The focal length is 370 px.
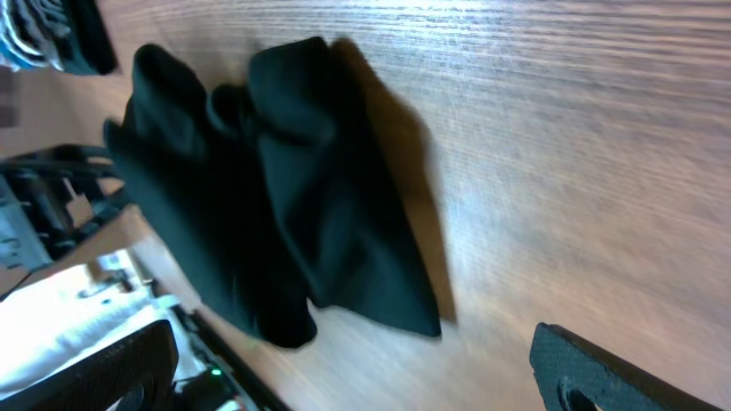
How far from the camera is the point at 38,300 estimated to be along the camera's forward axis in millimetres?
2006

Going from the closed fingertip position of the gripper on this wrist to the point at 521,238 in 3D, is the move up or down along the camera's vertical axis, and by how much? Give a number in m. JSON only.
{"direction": "up", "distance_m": 0.022}

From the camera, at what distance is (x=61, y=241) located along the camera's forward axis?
0.746ft

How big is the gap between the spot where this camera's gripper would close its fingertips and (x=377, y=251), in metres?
0.079

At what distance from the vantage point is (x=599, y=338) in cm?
14.1

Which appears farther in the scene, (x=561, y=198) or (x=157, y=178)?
(x=157, y=178)

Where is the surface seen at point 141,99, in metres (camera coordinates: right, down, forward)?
(-0.121, -0.057, 0.201)

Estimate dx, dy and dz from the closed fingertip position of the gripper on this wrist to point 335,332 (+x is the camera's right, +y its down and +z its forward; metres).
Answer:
(-0.021, 0.069, 0.204)

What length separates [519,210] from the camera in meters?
0.142

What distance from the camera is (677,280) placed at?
114 mm

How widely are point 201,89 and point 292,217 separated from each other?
0.106 metres

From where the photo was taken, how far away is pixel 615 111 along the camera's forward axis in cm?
10.8

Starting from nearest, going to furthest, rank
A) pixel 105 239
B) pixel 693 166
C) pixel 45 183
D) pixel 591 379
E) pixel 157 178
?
pixel 591 379
pixel 693 166
pixel 157 178
pixel 45 183
pixel 105 239

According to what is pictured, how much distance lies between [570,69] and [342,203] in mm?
97

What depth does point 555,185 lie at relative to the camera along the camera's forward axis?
0.129 meters

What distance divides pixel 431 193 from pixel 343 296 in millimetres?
73

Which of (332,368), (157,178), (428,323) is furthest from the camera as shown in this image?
(332,368)

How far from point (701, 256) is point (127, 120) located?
0.872ft

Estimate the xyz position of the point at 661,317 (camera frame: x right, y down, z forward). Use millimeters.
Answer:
(100, 38, 122)

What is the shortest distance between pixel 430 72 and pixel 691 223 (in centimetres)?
9.7

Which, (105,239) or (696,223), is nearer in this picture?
(696,223)

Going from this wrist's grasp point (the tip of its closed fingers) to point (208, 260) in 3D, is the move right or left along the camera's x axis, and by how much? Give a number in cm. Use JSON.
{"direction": "left", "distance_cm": 7.4}

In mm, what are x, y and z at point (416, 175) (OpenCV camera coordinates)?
(25, -14, 171)

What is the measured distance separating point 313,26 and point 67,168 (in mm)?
183

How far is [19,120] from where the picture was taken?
711mm

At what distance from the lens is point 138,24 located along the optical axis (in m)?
0.323

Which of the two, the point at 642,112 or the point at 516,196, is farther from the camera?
the point at 516,196
